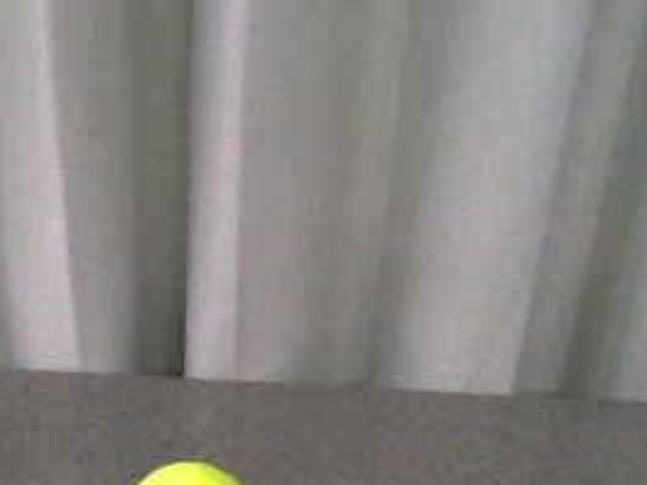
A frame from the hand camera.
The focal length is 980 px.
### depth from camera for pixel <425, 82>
630 mm

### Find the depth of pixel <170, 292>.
686 mm

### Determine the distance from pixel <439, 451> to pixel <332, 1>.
282 mm

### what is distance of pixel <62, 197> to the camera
615 mm

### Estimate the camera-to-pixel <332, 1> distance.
597 mm

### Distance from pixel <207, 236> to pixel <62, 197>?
97 mm

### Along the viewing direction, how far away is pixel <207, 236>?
646 mm

